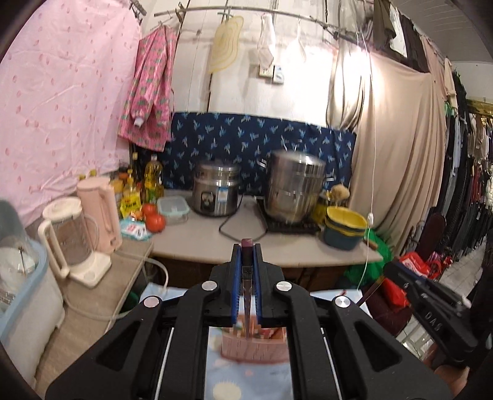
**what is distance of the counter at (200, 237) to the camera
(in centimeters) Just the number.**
76.8

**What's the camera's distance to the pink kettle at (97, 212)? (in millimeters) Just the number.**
450

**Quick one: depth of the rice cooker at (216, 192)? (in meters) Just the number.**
0.879

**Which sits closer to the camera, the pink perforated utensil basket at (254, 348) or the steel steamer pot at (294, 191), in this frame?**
pink perforated utensil basket

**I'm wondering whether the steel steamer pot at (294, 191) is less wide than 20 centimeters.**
no

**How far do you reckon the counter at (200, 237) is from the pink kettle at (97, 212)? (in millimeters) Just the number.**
431

